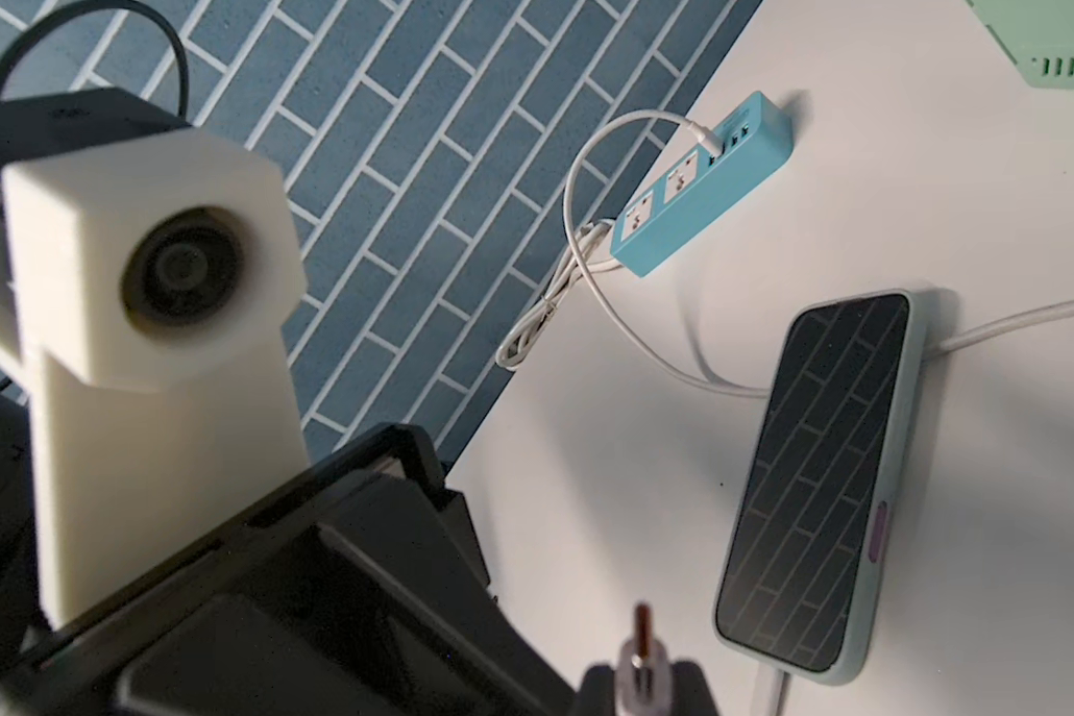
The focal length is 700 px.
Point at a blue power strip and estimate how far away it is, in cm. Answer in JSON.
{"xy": [702, 186], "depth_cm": 48.7}
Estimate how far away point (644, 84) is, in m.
0.702
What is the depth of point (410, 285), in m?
0.682
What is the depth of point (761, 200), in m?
0.467
